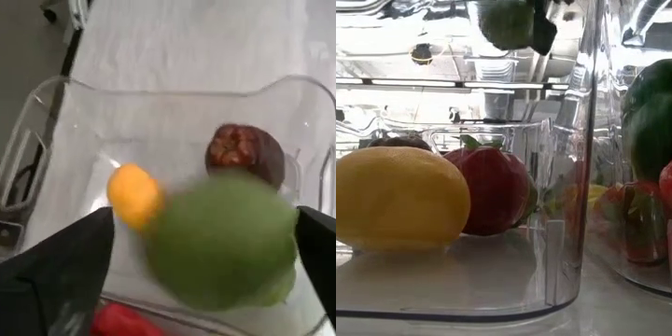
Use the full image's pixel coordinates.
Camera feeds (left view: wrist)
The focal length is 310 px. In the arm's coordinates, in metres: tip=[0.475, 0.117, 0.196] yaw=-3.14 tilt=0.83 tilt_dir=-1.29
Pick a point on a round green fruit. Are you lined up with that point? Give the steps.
Round green fruit: at (221, 244)
Going straight down, the gripper lands at: (207, 226)
Gap right in the image ≈ 0.005 m
Gap up in the image ≈ -0.008 m
Image right, in the arm's axes = (cos(yaw), sin(yaw)) = (cos(-3.14), sin(-3.14)) = (-1.000, -0.002)
Image up, in the arm's axes = (-sin(yaw), cos(yaw)) = (0.002, -1.000)
Move = gap right × image right + gap up × image up = 0.005 × (-1.000, -0.002) + (-0.008) × (0.002, -1.000) = (-0.005, 0.008) m
Target = tip + move = (0.475, 0.117) + (-0.005, 0.008) = (0.470, 0.125) m
Distance to move = √((-0.005)² + 0.008²) = 0.009 m
Lined up (within 0.02 m)? 0.009 < 0.02, so yes
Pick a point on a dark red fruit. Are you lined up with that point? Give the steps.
Dark red fruit: at (246, 151)
Going straight down, the gripper lands at: (207, 226)
Gap right in the image ≈ 0.013 m
Gap up in the image ≈ 0.088 m
Image right, in the arm's axes = (cos(yaw), sin(yaw)) = (cos(-3.14), sin(-3.14)) = (-1.000, -0.002)
Image up, in the arm's axes = (-sin(yaw), cos(yaw)) = (0.002, -1.000)
Move = gap right × image right + gap up × image up = 0.013 × (-1.000, -0.002) + 0.088 × (0.002, -1.000) = (-0.013, -0.088) m
Target = tip + move = (0.475, 0.117) + (-0.013, -0.088) = (0.462, 0.029) m
Distance to move = √((-0.013)² + (-0.088)²) = 0.089 m
Lined up (within 0.02 m)? 0.089 ≥ 0.02, so no
